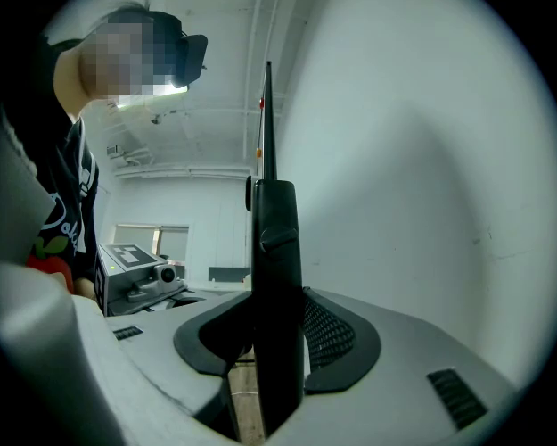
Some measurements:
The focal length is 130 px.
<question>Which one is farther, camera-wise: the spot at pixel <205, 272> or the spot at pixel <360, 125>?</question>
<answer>spot at pixel <205, 272></answer>
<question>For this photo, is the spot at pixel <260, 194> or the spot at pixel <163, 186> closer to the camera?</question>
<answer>spot at pixel <260, 194></answer>
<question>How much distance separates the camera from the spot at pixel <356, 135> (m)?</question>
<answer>0.42</answer>
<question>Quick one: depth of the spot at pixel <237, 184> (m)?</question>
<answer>2.55</answer>
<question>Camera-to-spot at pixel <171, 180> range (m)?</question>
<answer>2.29</answer>
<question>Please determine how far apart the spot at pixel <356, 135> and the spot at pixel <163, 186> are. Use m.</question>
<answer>3.23</answer>
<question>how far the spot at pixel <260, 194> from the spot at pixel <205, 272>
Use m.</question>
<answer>2.33</answer>
